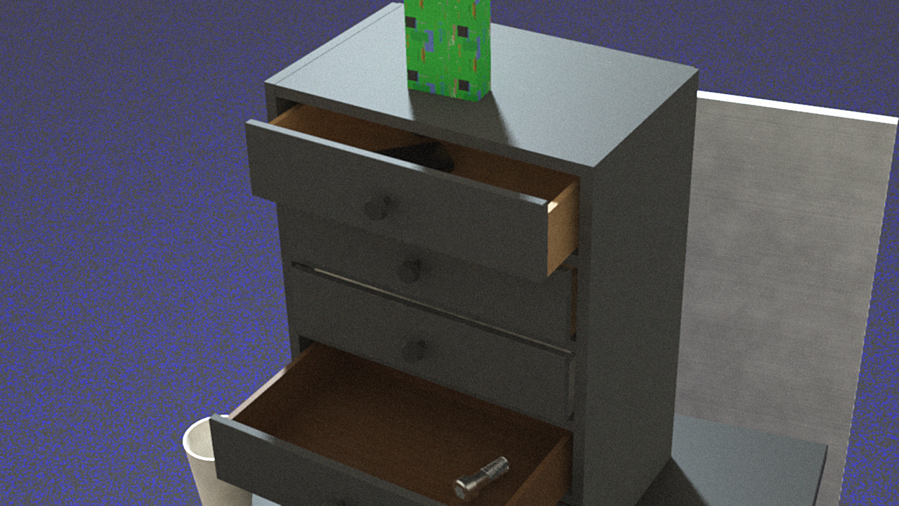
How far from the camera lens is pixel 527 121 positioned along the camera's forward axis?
1606 millimetres

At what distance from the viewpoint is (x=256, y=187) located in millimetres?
1698

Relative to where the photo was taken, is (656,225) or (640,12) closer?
(656,225)

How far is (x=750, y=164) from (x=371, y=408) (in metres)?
0.736

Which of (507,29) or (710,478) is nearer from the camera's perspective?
(507,29)

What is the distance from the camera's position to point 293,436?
1.864 metres

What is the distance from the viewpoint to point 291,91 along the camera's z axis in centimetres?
169.4

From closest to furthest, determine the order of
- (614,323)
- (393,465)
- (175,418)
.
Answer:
(614,323)
(393,465)
(175,418)

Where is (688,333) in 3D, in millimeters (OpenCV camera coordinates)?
(398, 134, 2442)

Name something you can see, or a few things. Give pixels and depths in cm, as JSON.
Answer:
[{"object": "bolt", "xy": [478, 480], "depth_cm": 174.9}]

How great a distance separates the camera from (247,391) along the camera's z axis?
145.28 inches

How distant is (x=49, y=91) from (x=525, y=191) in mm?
3857

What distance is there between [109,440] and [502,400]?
2.029m

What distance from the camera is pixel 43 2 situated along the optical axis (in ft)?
19.423

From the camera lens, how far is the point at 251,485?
5.800 feet

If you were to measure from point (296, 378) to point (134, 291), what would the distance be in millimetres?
2317

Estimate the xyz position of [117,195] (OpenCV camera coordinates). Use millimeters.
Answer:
(-1031, -180, 4560)

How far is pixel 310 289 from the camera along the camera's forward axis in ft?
5.965
